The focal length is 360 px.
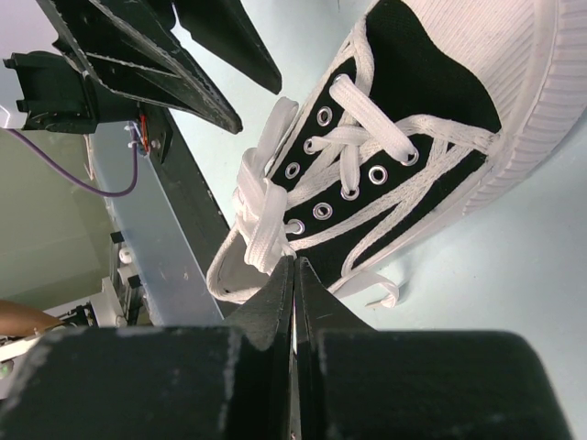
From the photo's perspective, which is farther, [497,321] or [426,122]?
[497,321]

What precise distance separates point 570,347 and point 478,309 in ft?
0.136

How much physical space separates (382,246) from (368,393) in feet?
0.492

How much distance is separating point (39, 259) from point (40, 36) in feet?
4.669

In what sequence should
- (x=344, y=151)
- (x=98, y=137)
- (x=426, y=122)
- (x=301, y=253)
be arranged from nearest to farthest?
(x=426, y=122) → (x=344, y=151) → (x=301, y=253) → (x=98, y=137)

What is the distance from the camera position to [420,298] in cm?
21.8

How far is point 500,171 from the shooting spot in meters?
0.137

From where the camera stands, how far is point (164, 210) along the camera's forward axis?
559mm

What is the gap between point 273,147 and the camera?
0.575 ft

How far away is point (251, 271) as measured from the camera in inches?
9.63

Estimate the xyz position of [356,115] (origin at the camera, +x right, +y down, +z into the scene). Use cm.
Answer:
(2.4, -4.4, 14.7)

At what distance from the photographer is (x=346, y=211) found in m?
0.165

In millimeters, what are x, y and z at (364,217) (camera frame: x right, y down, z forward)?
(31, -2, 165)

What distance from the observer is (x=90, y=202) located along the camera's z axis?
1.704 m

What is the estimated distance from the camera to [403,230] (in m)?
0.166

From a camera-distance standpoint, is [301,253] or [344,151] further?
[301,253]

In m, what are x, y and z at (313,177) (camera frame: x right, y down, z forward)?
(0.007, -0.020, 0.162)

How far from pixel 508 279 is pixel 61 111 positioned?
1.550 ft

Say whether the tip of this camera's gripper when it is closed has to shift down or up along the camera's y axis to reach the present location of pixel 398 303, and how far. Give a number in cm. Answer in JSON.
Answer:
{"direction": "down", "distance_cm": 3.6}

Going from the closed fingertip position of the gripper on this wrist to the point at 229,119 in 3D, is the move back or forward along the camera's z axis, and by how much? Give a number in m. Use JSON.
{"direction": "forward", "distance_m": 0.025}

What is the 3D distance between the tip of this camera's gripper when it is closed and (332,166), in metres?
0.046

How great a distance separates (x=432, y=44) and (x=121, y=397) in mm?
150

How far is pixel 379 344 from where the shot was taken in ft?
0.108

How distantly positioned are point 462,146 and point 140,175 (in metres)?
0.585

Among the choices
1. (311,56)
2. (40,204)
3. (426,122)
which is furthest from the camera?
(40,204)

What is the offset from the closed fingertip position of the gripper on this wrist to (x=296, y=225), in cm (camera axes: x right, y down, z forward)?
(0.1, -1.5, 2.0)

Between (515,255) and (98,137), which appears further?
(98,137)
